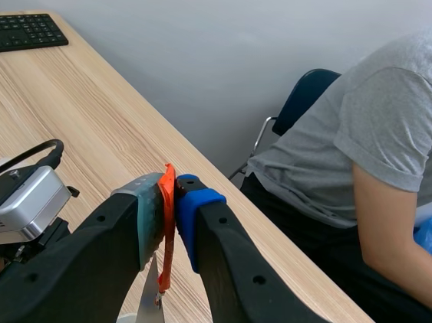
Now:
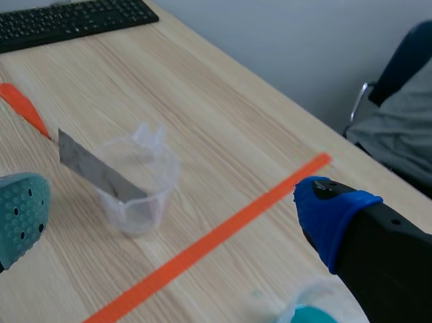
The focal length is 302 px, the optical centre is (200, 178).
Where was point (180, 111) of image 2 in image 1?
[66, 140]
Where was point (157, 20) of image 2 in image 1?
[67, 43]
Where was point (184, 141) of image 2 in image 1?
[62, 171]
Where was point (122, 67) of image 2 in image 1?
[16, 91]
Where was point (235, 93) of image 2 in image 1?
[126, 125]
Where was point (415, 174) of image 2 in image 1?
[296, 205]
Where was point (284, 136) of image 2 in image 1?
[163, 170]
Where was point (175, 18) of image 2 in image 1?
[86, 43]
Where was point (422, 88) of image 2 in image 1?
[304, 129]
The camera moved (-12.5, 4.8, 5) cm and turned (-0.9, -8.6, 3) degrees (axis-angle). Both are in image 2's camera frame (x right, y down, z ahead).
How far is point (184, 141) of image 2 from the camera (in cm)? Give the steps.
Match in image 1: (62, 171)
Lens distortion: small
Without the rotation = (62, 171) rotated by (0.9, 8.6, -3) degrees = (113, 172)
Shift in x = 113 − 184 = -71 px
Pixels from centre = 113 − 200 = -87 px
Depth = (focal length × move right − pixels from centre × move ahead) ÷ shift = (302 × (-12.5) − (-87) × 5) ÷ (-71) = (-3775 − (-435)) ÷ (-71) = -3340 ÷ (-71) = 47.0 cm
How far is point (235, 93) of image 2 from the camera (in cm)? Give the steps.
Match in image 1: (126, 125)
Lens distortion: small
Without the rotation = (126, 125) rotated by (0.9, 8.6, -3) degrees = (170, 124)
Shift in x = 170 − 235 = -65 px
Pixels from centre = 170 − 200 = -30 px
Depth = (focal length × move right − pixels from centre × move ahead) ÷ shift = (302 × (-12.5) − (-30) × 5) ÷ (-65) = (-3775 − (-150)) ÷ (-65) = -3625 ÷ (-65) = 55.8 cm
